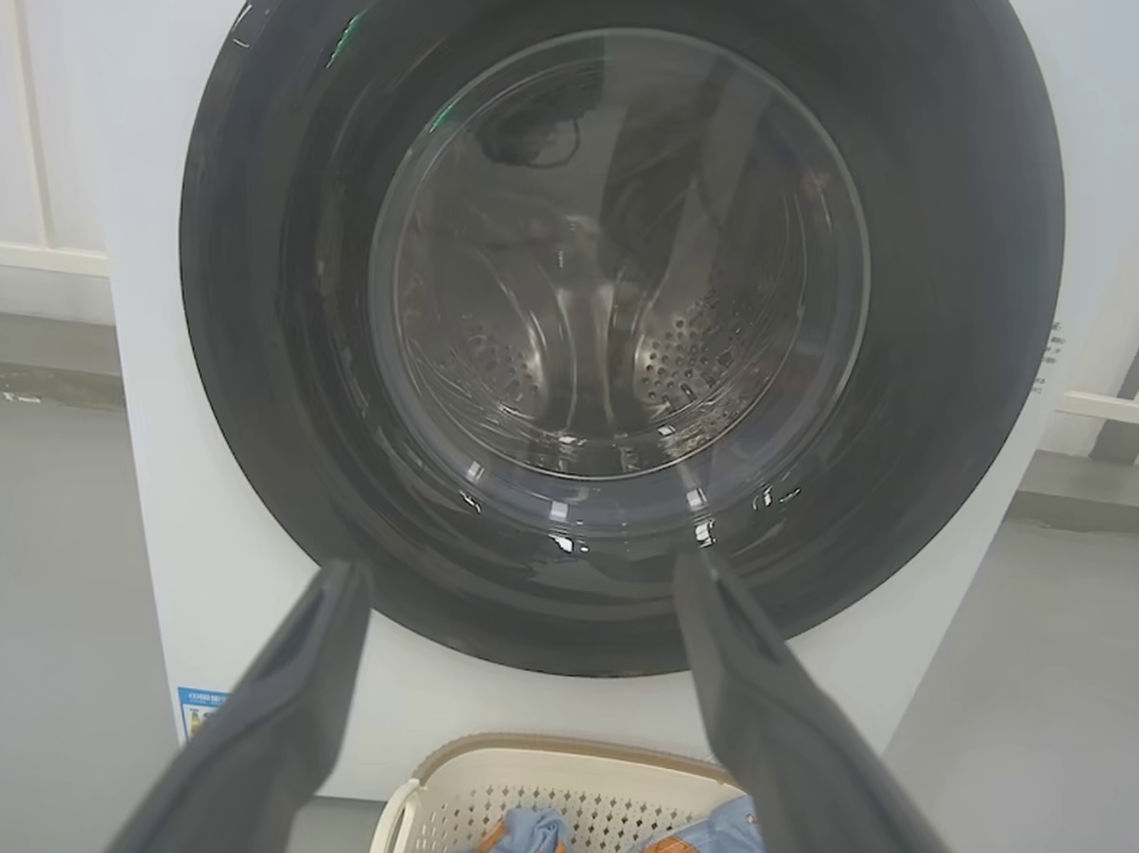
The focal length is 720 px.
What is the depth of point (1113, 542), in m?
1.40
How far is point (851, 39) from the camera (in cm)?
34.5
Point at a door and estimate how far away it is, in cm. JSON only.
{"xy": [964, 229], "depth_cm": 38.3}
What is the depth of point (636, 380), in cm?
50.4
